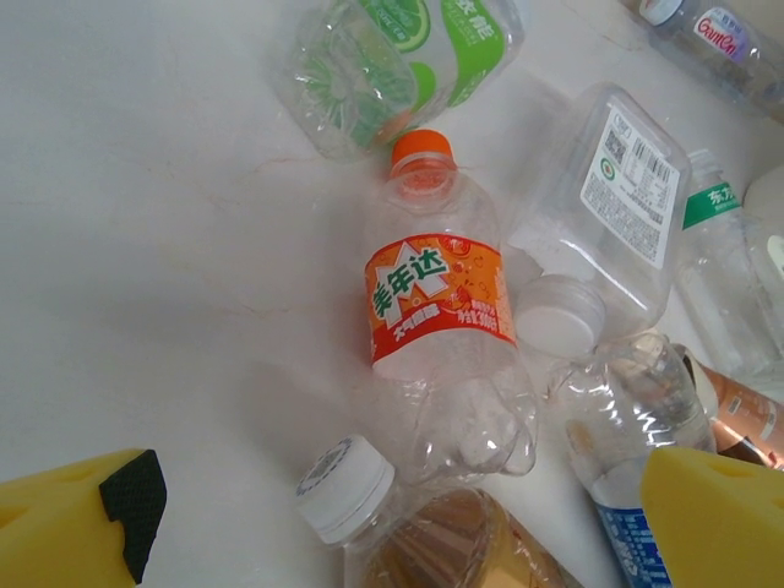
quick one: in the image, would the orange-label bottle at column 435, row 306 go down or up to get to the white-capped brown bottle at column 410, row 533?
(A) down (B) up
(A) down

If the gripper moves 40 mm straight forward, do its fingertips overshoot the position level with the orange-label bottle at column 435, row 306?
(A) Yes (B) No
(B) No

Which sideways direction is away from the orange-label bottle at column 435, row 306 for the gripper, left or right?
(A) left (B) right
(A) left

